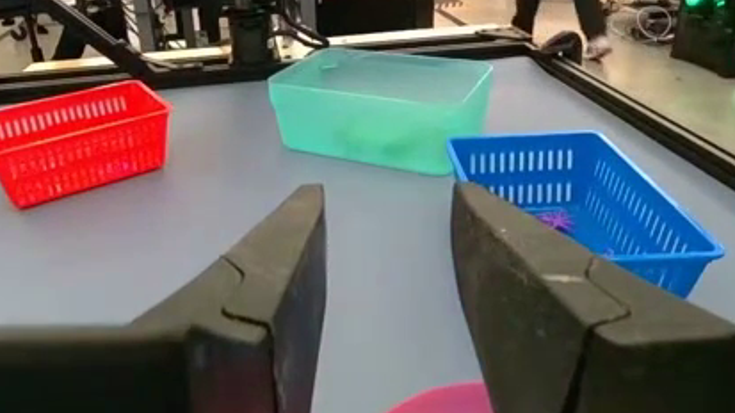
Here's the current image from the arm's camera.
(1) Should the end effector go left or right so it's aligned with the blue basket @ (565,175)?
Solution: right
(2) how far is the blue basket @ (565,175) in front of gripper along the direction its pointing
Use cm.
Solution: about 28.5 cm
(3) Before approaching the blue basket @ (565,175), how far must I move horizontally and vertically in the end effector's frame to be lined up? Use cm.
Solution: right 15.6 cm and down 12.8 cm
